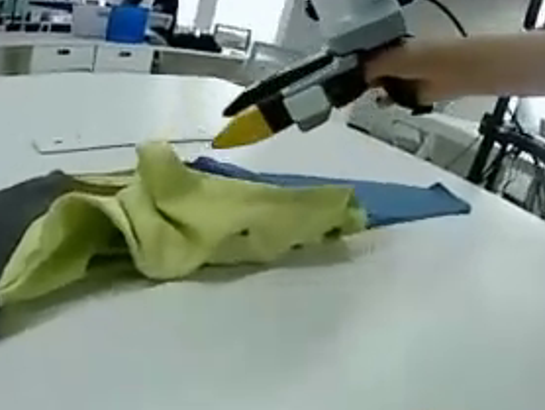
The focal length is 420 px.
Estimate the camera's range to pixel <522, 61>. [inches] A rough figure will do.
about 11 inches

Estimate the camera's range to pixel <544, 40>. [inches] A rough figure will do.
about 10 inches

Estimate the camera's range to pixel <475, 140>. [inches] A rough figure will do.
about 79 inches

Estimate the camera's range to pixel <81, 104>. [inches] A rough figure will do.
about 26 inches

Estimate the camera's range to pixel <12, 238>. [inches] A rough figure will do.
about 10 inches

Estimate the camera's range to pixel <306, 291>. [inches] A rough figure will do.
about 12 inches

